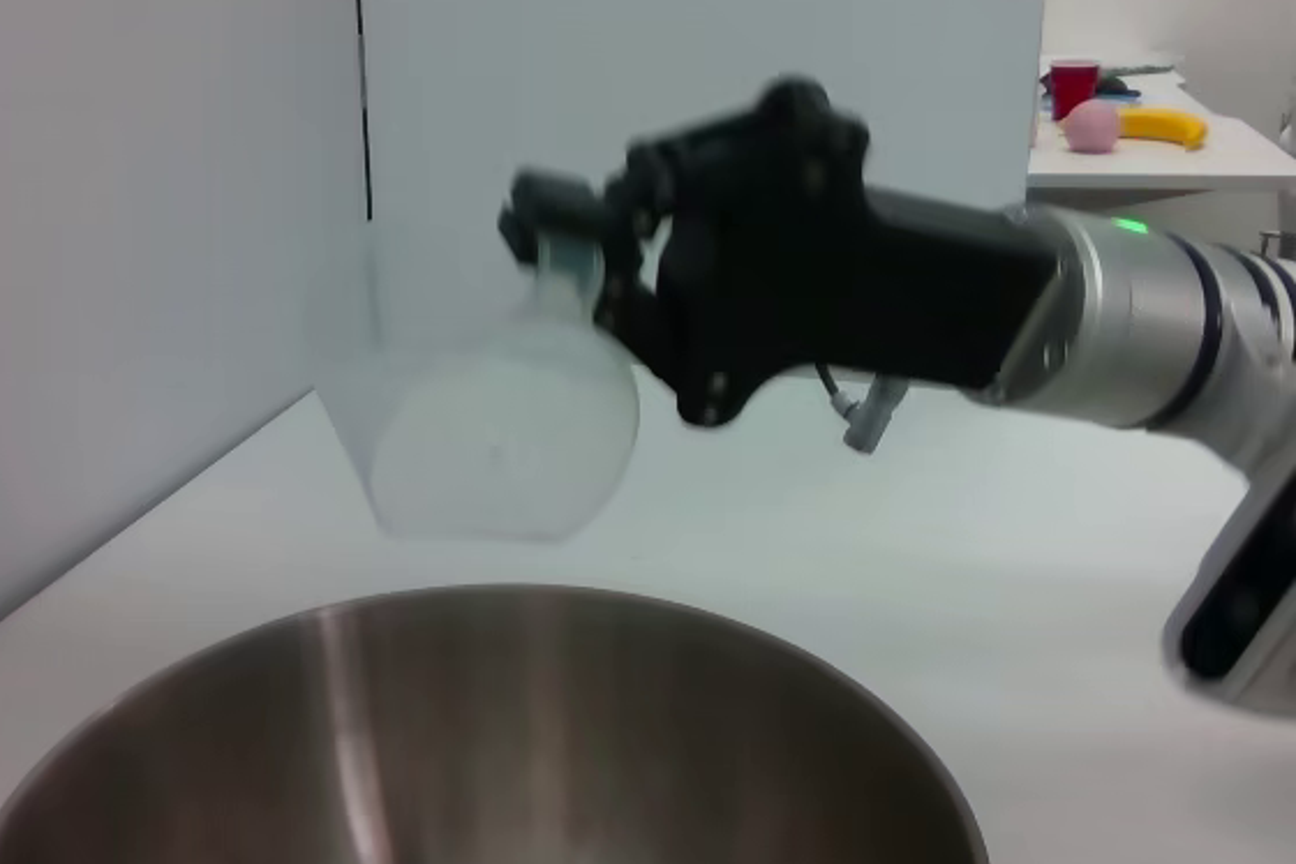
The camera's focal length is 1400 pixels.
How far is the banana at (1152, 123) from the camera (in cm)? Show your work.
Actual size ≈ 10.2 cm
Opposite edges: (1120, 118), (1206, 133)
Apparent size = sqrt((1206 - 1120)^2 + (133 - 118)^2) = 87 px
Depth = focal length * actual size / apparent size = 1400 * 10.2 / 87 = 164.1 cm
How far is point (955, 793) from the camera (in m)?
0.308
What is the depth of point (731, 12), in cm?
80.3
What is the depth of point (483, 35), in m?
0.845
